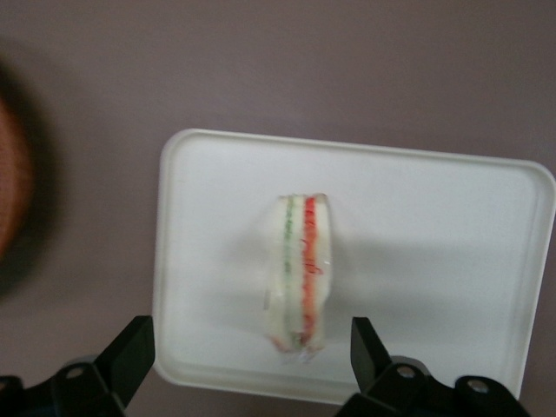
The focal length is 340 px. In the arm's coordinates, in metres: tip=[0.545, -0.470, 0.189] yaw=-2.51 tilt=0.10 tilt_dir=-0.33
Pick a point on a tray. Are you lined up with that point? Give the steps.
Tray: at (434, 234)
Spot straight below the gripper: (275, 256)
Gap right in the image: about 0.154 m
Gap up in the image: about 0.015 m
Image right, in the arm's axes = (cos(yaw), sin(yaw)) = (cos(-2.51), sin(-2.51)) = (-0.807, -0.590)
Image up, in the arm's axes = (-sin(yaw), cos(yaw)) = (0.590, -0.807)
Move = gap right * image right + gap up * image up = 0.154 * (-0.807, -0.590) + 0.015 * (0.590, -0.807) = (-0.115, -0.103) m
Goal = tip + move = (0.545, -0.470) + (-0.115, -0.103) = (0.430, -0.573) m
Length of the move = sqrt((-0.115)^2 + (-0.103)^2) = 0.154 m
Lined up (within 0.02 m)? 0.154 >= 0.02, so no
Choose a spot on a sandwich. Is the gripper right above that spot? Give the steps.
Sandwich: at (300, 277)
Spot straight below the gripper: (275, 256)
Gap right in the image: about 0.022 m
Gap up in the image: about -0.014 m
Image right, in the arm's axes = (cos(yaw), sin(yaw)) = (cos(-2.51), sin(-2.51)) = (-0.807, -0.590)
Image up, in the arm's axes = (-sin(yaw), cos(yaw)) = (0.590, -0.807)
Move = gap right * image right + gap up * image up = 0.022 * (-0.807, -0.590) + (-0.014) * (0.590, -0.807) = (-0.026, -0.002) m
Goal = tip + move = (0.545, -0.470) + (-0.026, -0.002) = (0.519, -0.472) m
Length of the move = sqrt((-0.026)^2 + (-0.002)^2) = 0.026 m
Lined up (within 0.02 m)? 0.026 >= 0.02, so no
